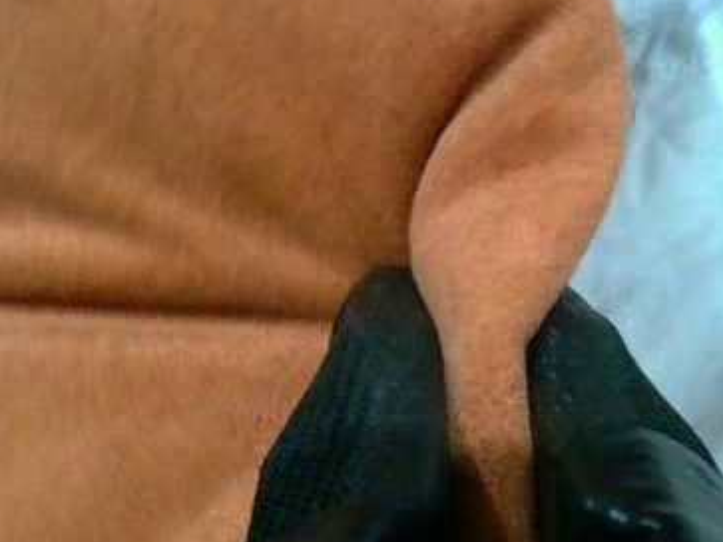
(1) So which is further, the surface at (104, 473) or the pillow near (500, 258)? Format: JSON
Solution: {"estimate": "surface at (104, 473)"}
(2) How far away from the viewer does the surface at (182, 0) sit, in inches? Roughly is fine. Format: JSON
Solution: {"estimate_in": 4}
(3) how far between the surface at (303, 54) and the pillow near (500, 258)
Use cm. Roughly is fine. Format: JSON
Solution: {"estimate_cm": 4}
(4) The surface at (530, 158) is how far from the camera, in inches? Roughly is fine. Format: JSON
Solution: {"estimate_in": 3}
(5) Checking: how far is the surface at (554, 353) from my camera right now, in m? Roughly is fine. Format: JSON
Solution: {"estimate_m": 0.07}
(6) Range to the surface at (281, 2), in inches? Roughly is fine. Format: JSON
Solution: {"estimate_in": 4}
